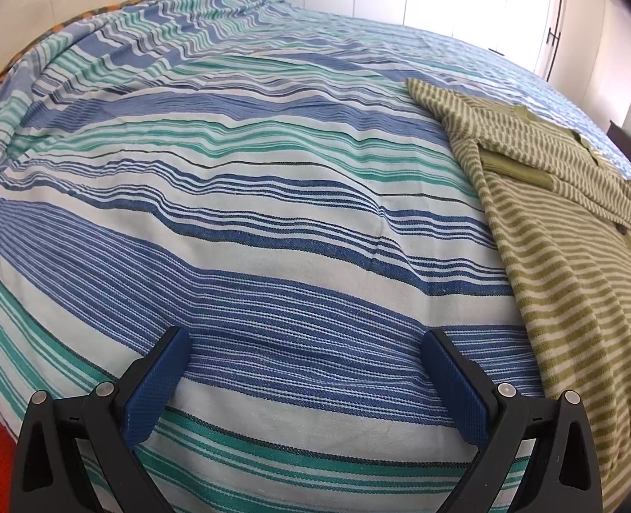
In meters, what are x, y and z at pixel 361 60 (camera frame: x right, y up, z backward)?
(0.078, 0.314, -0.355)

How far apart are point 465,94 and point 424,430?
1.325 feet

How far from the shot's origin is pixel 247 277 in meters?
0.100

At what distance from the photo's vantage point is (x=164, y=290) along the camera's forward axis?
0.307ft

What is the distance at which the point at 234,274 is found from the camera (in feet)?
0.330

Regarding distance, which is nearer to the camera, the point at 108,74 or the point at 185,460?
the point at 185,460

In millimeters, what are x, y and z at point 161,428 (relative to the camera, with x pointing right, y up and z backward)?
(-49, -56, -65)

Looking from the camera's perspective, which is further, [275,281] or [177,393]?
[275,281]

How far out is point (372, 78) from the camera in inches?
11.74

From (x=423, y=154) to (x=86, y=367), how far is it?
229 millimetres

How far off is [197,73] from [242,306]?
0.355m

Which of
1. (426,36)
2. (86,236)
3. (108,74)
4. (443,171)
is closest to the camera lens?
(86,236)

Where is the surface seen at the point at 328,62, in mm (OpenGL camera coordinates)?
(22, 287, -333)

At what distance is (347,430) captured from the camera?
70 mm

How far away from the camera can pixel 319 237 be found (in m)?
0.116

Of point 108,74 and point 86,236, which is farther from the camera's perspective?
point 108,74

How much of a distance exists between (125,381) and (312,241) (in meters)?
0.088

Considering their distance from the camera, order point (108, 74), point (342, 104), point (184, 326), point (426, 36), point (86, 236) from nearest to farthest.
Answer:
point (184, 326), point (86, 236), point (342, 104), point (108, 74), point (426, 36)

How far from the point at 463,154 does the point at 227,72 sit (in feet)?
0.993

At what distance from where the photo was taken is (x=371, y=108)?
233 millimetres

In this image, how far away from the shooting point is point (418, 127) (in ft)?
0.689

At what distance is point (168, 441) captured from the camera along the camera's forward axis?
2.48 inches

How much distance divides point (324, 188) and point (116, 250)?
11.0cm
